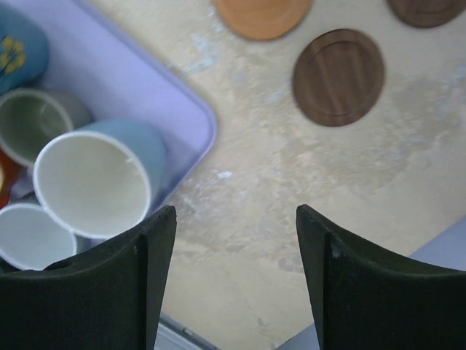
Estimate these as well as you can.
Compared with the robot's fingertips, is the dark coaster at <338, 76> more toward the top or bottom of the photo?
top
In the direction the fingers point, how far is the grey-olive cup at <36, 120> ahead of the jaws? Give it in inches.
5.1 in
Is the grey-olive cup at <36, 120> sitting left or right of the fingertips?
left
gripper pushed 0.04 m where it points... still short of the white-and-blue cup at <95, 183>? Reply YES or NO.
YES
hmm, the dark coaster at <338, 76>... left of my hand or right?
right
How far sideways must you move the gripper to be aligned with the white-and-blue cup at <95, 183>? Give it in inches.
left: 4.5 in
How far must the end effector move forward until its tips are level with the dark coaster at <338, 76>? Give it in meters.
0.168 m
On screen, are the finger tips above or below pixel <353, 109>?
below
